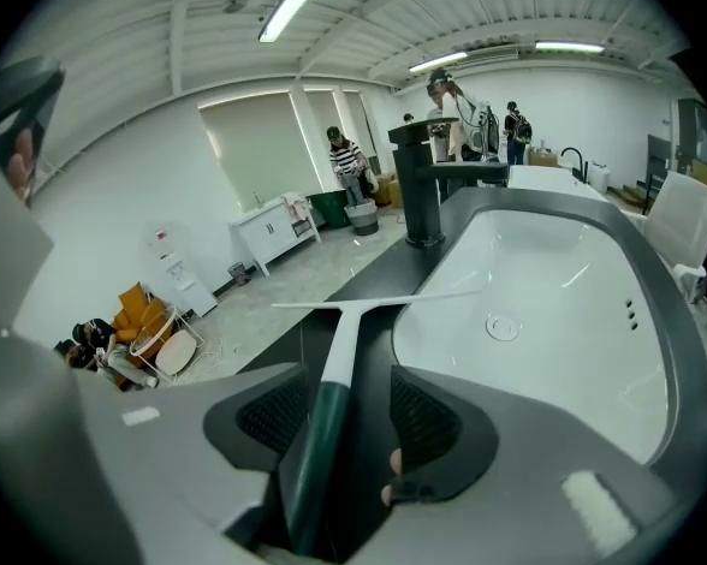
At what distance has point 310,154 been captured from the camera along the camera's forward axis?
106.16 inches

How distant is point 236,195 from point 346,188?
1.528 m

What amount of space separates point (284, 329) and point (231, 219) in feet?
5.940

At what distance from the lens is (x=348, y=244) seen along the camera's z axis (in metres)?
2.218

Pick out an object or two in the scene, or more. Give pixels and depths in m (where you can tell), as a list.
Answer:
- dark counter (366, 273): 0.264 m
- squeegee (325, 386)
- tap (420, 189): 0.222 m
- basin (564, 322)

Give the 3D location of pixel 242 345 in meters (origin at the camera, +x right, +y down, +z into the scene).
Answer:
(-0.911, 0.526, 1.308)

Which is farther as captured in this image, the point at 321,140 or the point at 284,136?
the point at 321,140

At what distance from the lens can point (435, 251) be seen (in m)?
0.253

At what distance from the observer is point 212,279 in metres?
2.056

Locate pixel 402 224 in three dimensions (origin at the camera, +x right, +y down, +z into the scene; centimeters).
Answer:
(64.8, -77.2, 228.3)

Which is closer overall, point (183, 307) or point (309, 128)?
point (183, 307)

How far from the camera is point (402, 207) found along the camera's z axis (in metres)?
2.797

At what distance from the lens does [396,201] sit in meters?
2.787

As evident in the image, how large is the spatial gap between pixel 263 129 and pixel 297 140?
0.603 metres

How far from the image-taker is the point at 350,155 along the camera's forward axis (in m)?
1.963

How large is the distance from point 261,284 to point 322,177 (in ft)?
7.282

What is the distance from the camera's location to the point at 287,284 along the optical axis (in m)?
1.860

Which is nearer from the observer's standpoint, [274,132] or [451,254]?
[451,254]
